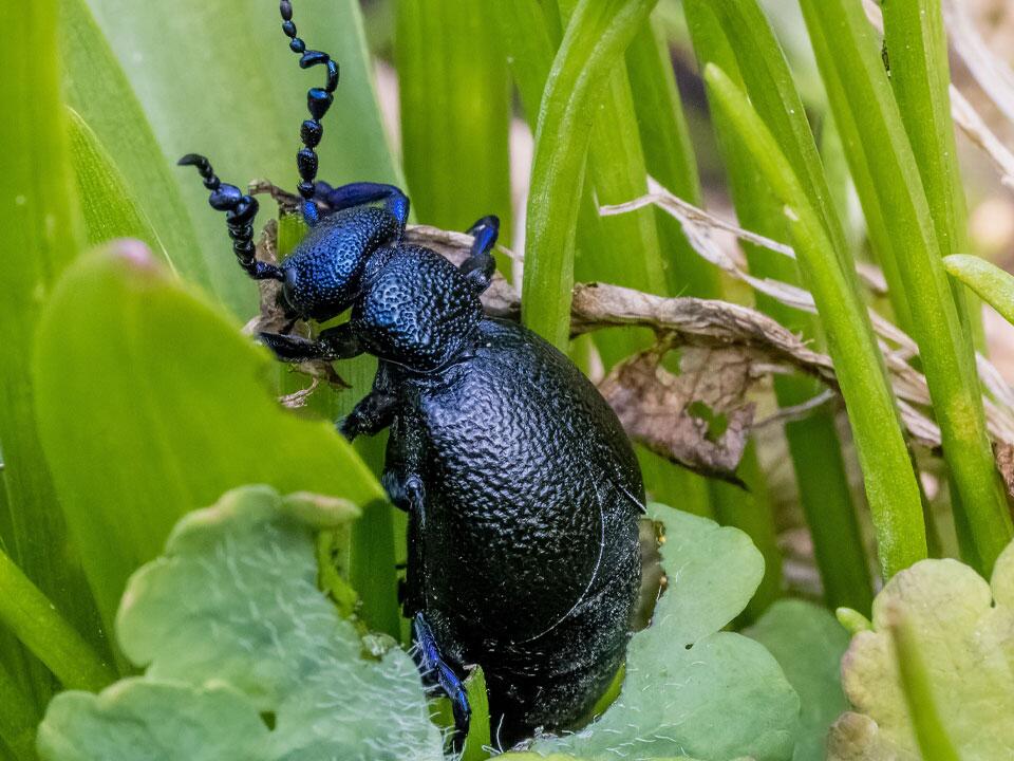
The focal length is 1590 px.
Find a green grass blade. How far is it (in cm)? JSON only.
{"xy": [844, 339], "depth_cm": 7.1}
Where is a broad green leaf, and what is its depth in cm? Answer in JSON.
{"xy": [161, 412], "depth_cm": 5.8}
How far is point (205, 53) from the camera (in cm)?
8.6
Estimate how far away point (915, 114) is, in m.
0.077
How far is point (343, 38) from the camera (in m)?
0.088
